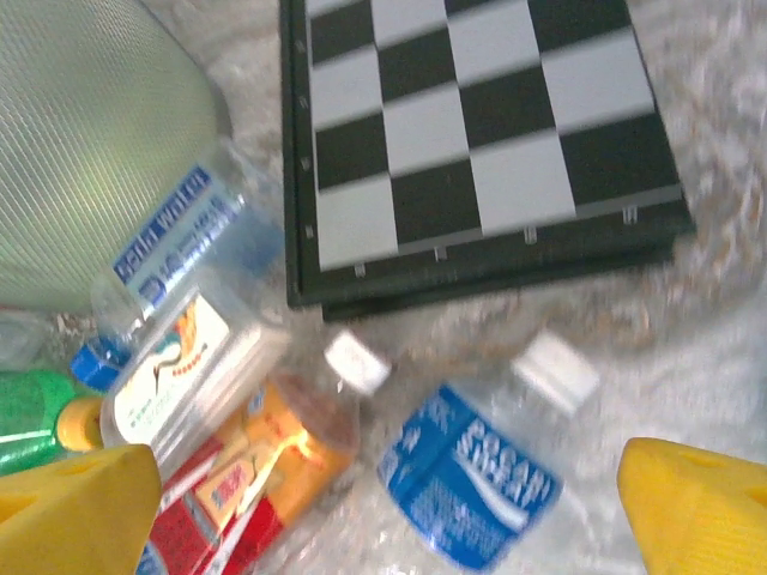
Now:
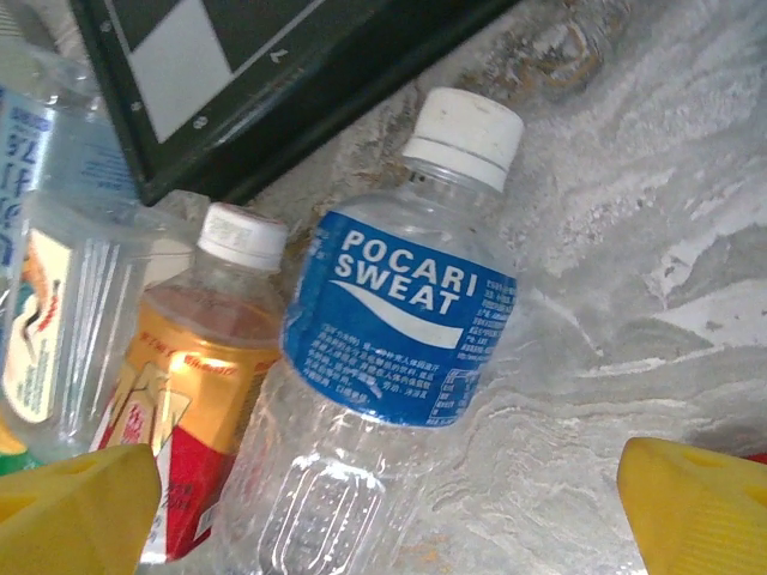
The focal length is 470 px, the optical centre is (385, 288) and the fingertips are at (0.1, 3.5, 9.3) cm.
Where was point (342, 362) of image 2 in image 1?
[443, 511]
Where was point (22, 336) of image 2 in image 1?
[153, 371]
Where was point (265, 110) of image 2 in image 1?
[416, 287]
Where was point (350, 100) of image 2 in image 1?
[467, 286]
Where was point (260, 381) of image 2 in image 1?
[335, 480]
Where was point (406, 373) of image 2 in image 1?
[483, 538]
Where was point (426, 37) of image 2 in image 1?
[539, 271]
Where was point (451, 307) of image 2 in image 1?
[528, 505]
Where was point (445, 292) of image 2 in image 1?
[528, 493]
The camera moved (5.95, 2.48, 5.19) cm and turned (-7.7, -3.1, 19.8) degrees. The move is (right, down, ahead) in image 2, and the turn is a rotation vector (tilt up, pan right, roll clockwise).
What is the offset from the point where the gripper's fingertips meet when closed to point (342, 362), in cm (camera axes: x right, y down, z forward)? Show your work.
Same point in image 1: (443, 511)
Lens distortion: small
With the camera's turn undone = (443, 511) rotated by (7.7, 3.1, -19.8) degrees = (524, 406)
Disparity in x = 524 − 342 = 182 px
Pixels from centre = 524 − 385 = 139 px
Depth = (focal length × move right − pixels from centre × move ahead) / disparity = (470 × 5.95 − 139 × 5.19) / 182 = (2796.5 − 721.41) / 182 = 2075.09 / 182 = 11.4 cm
Right of the camera = (x − centre x) × depth / focal length = (342 − 385) × 11.4 / 470 = -1.0 cm
Down from the camera = (y − centre y) × depth / focal length = (362 − 288) × 11.4 / 470 = 1.8 cm
Offset = (right, down, depth) − fingertips = (-1.0, 1.8, 11.4) − (0.1, 3.5, 9.3) = (-1.1, -1.7, 2.1) cm
Between the fingers? no
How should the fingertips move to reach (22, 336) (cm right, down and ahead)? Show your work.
Same point in image 1: (153, 371)
Lens distortion: small
With the camera's turn undone = (153, 371) rotated by (7.7, 3.1, -19.8) degrees = (218, 373)
Disparity in x = 218 − 22 = 196 px
Pixels from centre = 218 − 385 = -167 px
Depth = (focal length × move right − pixels from centre × move ahead) / disparity = (470 × 5.95 − (-167) × 5.19) / 196 = (2796.5 − (-866.73)) / 196 = 3663.23 / 196 = 18.7 cm
Right of the camera ≈ -14.7 cm
Down from the camera ≈ 1.9 cm
Offset = (right, down, depth) − fingertips = (-14.7, 1.9, 18.7) − (0.1, 3.5, 9.3) = (-14.8, -1.6, 9.4) cm
Between the fingers? no
